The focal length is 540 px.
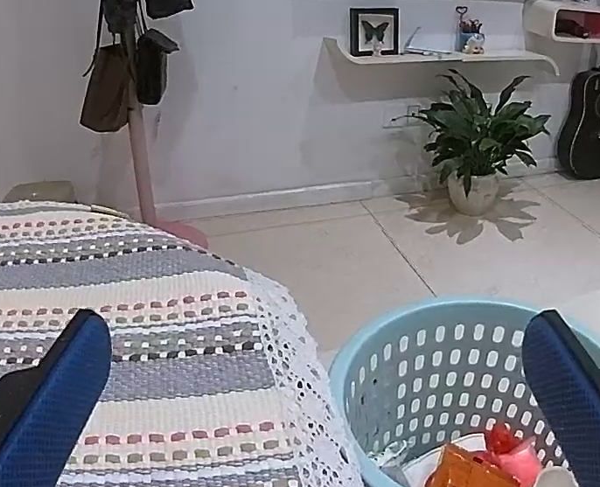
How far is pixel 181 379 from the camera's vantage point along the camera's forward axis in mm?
332

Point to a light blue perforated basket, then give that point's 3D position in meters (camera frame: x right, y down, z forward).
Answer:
(415, 364), at (0.116, 0.125, 0.535)

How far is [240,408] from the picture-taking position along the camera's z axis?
0.31 meters

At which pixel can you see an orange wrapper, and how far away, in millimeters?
[474,482], 447 millimeters

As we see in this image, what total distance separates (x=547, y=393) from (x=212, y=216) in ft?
6.60

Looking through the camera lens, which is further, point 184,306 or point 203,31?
point 203,31

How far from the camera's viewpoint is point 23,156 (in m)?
1.80

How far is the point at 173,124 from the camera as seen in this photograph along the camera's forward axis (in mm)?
1874

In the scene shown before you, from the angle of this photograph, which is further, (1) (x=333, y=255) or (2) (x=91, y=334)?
(1) (x=333, y=255)

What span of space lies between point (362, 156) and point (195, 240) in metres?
0.74

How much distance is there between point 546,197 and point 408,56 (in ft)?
2.95

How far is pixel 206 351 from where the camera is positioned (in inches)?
13.88

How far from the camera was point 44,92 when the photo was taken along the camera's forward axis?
67.05 inches

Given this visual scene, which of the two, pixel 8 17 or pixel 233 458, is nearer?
pixel 233 458

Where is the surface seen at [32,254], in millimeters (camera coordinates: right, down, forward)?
(-237, 16, 438)

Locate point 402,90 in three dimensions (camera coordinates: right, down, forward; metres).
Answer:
(0.402, -0.594, 2.020)

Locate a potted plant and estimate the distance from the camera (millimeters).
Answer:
(476, 141), 1797 millimeters

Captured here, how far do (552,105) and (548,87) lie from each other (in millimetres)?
92

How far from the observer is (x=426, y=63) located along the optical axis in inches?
77.78

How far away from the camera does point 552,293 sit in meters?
1.59
